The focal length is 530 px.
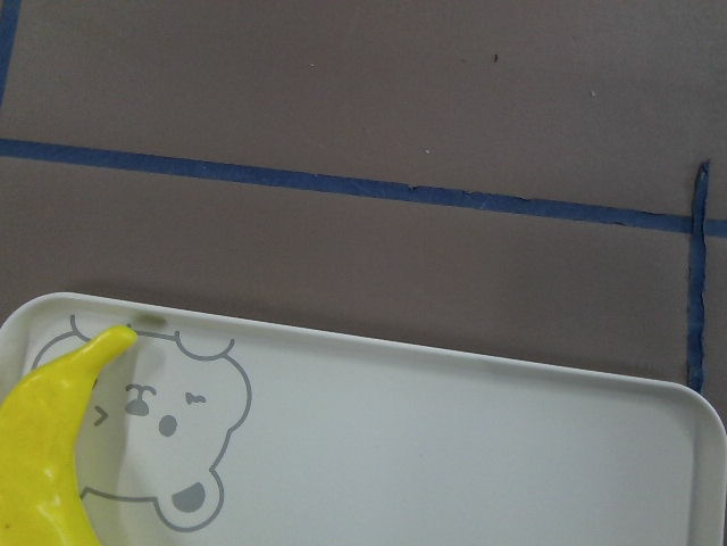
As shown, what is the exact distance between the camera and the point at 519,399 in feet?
0.932

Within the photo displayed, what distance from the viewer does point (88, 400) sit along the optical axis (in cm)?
25.8

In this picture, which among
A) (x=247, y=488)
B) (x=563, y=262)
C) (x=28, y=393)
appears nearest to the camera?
(x=28, y=393)

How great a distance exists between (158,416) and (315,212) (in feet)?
0.446

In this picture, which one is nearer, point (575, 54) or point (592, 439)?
point (592, 439)

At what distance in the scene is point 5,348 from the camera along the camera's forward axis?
0.267 m

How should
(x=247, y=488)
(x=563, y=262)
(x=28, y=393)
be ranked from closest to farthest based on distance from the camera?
(x=28, y=393) → (x=247, y=488) → (x=563, y=262)

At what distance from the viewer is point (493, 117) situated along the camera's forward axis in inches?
11.98

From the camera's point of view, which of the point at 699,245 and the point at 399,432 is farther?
the point at 699,245

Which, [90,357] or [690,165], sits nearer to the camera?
[90,357]

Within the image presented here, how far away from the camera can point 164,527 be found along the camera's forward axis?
267 millimetres

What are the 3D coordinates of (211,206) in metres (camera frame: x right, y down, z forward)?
(-0.084, -0.038, 0.291)

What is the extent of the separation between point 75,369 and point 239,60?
187 mm

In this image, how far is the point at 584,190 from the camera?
0.990 feet

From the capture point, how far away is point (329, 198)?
29.5cm

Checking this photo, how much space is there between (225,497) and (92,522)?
6.7 cm

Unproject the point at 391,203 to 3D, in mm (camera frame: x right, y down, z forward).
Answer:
(15, -41, 296)

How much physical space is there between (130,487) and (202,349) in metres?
0.078

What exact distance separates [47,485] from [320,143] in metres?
0.216

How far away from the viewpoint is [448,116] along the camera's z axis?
303 millimetres

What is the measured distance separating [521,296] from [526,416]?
6.5 cm

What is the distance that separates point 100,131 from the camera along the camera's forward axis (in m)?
0.293

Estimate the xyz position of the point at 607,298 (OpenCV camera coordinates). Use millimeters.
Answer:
(136, 13, 295)
